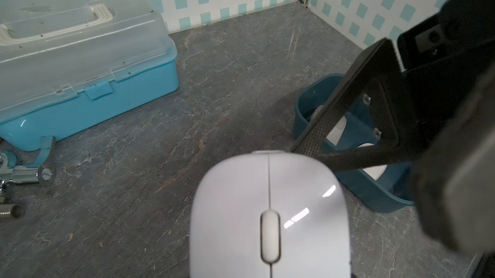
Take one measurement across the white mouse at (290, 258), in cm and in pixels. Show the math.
Real span ≈ 5.1 cm
Opposite edges: (189, 258), (350, 258)
Span in pixels = 350 − 189 = 161 px
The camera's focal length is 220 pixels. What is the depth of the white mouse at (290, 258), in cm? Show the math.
Depth = focal length × real span / span in pixels = 220 × 5.1 / 161 = 7.0 cm
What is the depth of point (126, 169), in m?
0.329
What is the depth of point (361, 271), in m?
0.302
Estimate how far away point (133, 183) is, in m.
0.320
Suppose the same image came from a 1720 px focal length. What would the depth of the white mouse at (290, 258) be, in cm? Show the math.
Depth = focal length × real span / span in pixels = 1720 × 5.1 / 161 = 54.5 cm
